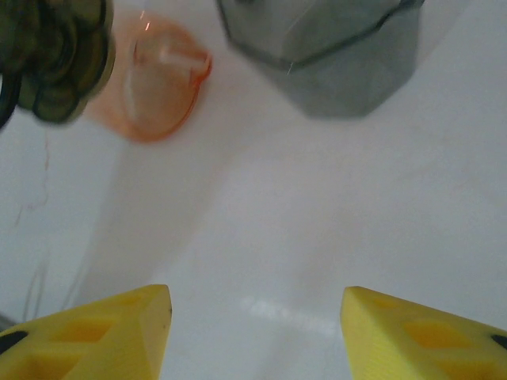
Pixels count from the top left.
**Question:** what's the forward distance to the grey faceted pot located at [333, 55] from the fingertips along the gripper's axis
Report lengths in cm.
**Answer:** 15.8 cm forward.

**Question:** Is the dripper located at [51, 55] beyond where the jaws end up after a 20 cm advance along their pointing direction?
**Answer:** nope

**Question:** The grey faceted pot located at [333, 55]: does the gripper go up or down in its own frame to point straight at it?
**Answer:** Move up.

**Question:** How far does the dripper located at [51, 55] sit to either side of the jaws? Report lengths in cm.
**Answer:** Probably 11.3 cm left.

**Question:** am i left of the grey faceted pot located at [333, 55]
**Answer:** yep

